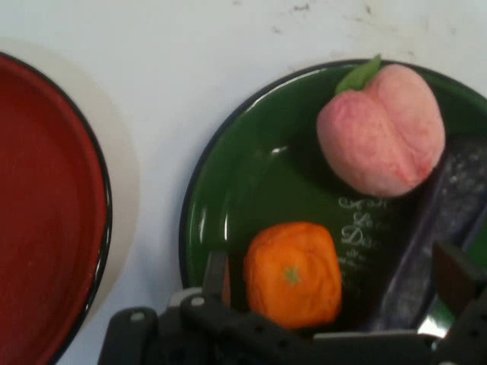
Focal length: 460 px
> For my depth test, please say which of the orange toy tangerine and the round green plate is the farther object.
The round green plate, by depth.
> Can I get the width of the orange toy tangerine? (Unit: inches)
Around 2.0 in, I'd say.
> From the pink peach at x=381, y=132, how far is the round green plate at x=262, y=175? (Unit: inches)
Just about 3.3 in.
